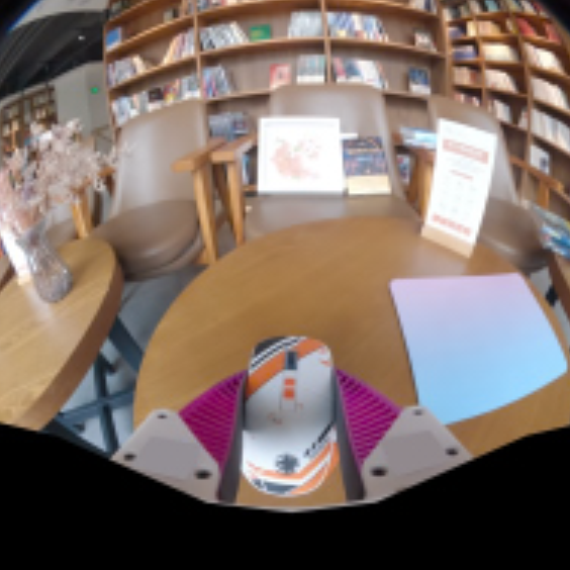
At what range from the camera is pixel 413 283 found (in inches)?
13.14

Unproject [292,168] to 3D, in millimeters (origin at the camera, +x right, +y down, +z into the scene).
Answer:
(24, -393, 837)

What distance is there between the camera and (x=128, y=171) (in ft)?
2.962

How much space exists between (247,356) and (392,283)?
211mm

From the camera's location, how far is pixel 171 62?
119.1 centimetres

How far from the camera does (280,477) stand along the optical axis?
11.9 centimetres

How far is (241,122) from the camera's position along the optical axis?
1559mm

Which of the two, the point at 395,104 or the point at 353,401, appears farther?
the point at 395,104

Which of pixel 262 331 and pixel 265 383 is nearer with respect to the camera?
pixel 265 383

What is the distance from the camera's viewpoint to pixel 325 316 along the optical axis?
0.309 m

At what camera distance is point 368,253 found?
1.311ft

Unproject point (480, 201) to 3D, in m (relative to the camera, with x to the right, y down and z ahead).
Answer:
(0.313, -0.129, 0.322)

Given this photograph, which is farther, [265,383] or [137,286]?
[137,286]

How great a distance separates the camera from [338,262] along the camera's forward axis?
387mm

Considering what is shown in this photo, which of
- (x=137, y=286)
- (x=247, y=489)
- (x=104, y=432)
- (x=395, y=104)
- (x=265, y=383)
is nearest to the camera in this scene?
(x=265, y=383)

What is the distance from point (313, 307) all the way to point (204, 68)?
188.3cm

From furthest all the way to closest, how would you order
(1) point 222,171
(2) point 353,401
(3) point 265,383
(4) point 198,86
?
(4) point 198,86, (1) point 222,171, (3) point 265,383, (2) point 353,401

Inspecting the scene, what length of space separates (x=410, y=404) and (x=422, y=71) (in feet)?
6.941

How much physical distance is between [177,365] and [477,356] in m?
0.338

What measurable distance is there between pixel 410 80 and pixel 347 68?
1.647 ft

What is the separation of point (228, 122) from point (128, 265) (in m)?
1.356

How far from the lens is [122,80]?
1.249 m

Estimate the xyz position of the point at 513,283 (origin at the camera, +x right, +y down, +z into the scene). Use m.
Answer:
(0.368, 0.004, 0.305)
